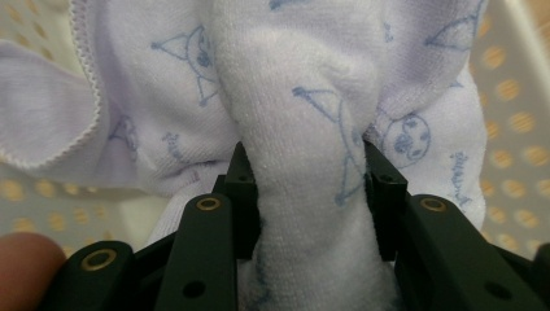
| closer to camera (the spot at pixel 269,90 vs the spot at pixel 200,147) | the spot at pixel 269,90 |
| estimated depth of the spot at pixel 279,283 | 7.4 centimeters |
| measured distance the spot at pixel 269,90 to the spot at pixel 200,147 | 4.2 centimeters |
